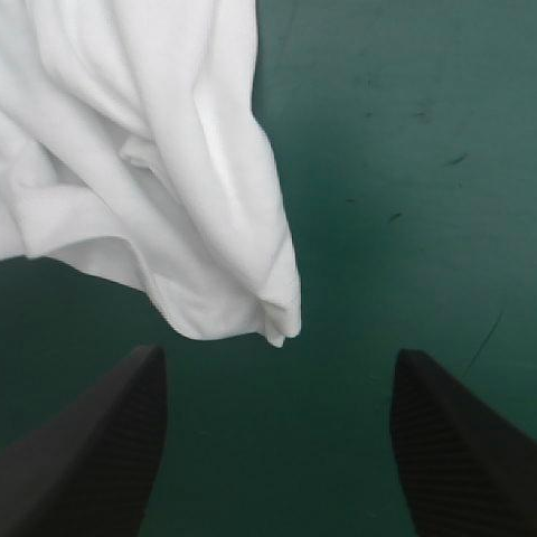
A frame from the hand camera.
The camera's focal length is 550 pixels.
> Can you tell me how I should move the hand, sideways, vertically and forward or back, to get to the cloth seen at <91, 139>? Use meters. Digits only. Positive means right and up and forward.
[-0.070, 0.036, 0.106]
